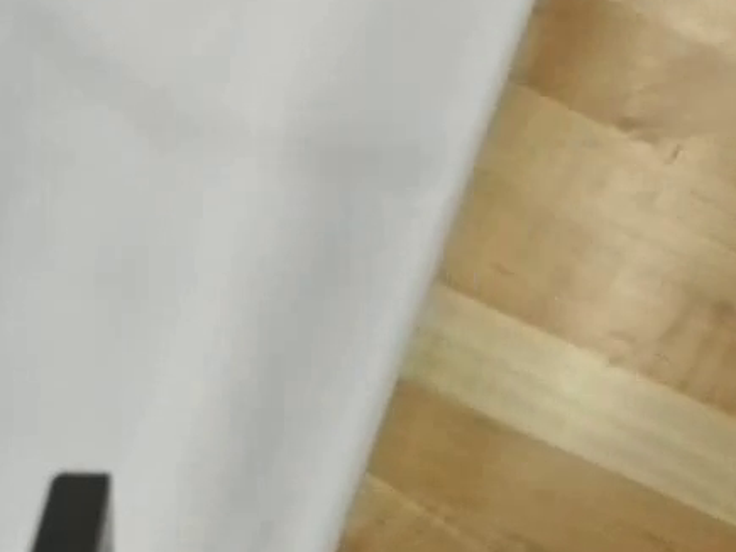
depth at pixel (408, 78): 309 millimetres
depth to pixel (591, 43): 310 millimetres
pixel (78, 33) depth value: 300 millimetres
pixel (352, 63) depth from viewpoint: 307 millimetres
